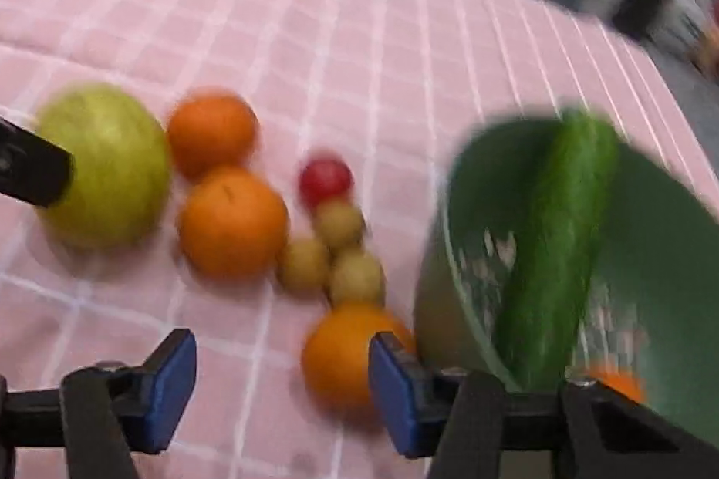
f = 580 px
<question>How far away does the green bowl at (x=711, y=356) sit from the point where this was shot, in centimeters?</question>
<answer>Looks like 22.8 centimeters.</answer>
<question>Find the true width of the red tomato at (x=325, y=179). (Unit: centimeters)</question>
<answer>About 2.6 centimeters, judging by the image.</answer>
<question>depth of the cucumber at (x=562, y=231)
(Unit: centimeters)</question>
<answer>I'd say 22.2 centimeters.</answer>
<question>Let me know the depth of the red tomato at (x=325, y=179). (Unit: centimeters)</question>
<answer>I'd say 27.6 centimeters.</answer>
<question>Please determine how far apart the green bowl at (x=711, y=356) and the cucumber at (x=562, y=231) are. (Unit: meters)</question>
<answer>Roughly 0.121 meters.</answer>
